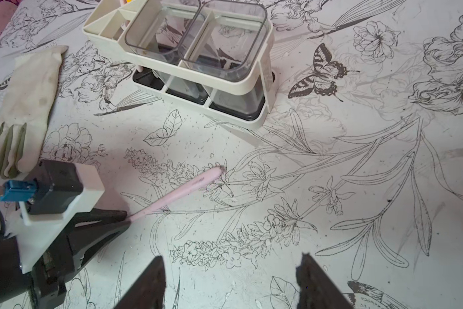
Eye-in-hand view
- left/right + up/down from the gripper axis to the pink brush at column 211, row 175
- 2.8 cm left; 7.7 cm down
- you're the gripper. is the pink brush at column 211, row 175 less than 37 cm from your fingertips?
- yes
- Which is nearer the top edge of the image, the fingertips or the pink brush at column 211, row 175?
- the pink brush at column 211, row 175
